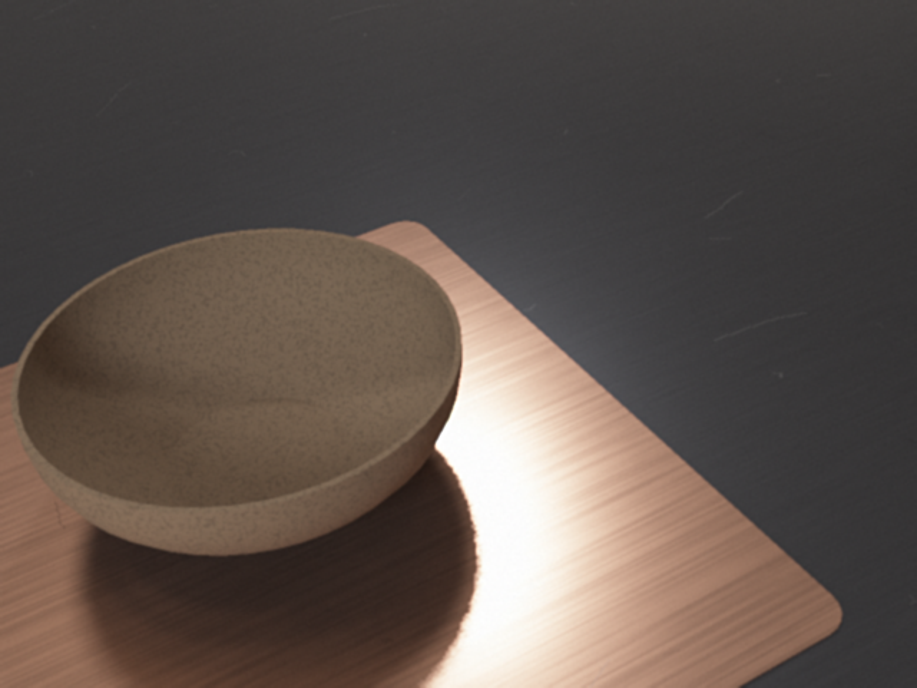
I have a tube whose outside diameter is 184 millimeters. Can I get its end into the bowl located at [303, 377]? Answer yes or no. no
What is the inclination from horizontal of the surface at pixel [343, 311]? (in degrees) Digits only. 49
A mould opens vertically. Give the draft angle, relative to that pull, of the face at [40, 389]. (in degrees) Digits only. 15
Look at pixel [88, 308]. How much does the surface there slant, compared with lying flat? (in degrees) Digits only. 84
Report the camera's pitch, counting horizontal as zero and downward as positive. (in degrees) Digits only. 38
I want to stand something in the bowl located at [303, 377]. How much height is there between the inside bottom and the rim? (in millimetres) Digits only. 40
